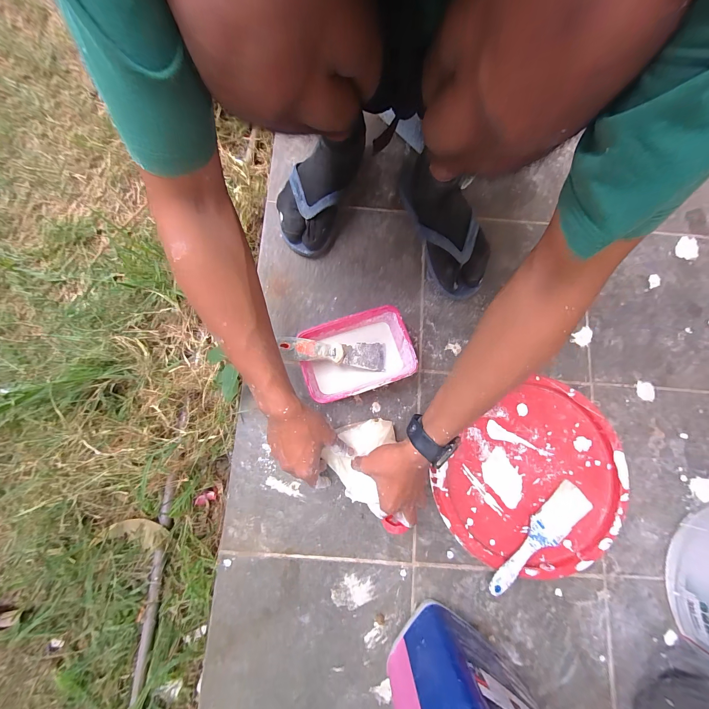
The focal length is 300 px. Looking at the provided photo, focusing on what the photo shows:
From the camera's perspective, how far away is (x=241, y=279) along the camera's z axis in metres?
0.307

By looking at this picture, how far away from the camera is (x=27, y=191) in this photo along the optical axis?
2.023ft

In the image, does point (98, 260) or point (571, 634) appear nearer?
point (571, 634)

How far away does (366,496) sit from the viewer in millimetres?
432

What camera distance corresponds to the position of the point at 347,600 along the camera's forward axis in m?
0.447

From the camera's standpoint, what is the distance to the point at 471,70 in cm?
19.6

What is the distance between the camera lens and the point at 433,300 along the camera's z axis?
53.5cm

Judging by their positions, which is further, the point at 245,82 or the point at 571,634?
the point at 571,634

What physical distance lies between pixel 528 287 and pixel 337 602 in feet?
1.631

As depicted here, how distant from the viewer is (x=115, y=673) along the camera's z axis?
18.65 inches

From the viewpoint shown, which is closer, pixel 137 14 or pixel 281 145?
pixel 137 14

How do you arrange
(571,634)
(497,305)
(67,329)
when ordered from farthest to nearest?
(67,329) → (571,634) → (497,305)

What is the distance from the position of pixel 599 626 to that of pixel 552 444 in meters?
0.267

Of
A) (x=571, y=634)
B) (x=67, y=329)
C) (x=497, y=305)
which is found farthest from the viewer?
(x=67, y=329)

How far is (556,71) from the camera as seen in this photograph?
15.6 cm

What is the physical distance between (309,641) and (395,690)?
0.136 metres

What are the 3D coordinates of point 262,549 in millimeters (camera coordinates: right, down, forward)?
(-139, 295, 454)

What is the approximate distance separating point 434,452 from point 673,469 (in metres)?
0.467

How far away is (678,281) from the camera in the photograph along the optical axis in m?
0.553

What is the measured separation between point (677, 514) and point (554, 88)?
657 mm

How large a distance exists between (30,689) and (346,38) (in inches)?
37.27

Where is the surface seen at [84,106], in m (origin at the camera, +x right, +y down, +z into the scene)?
(-0.579, -0.533, 0.644)

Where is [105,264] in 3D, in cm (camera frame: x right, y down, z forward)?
(-48.6, -17.5, 58.6)
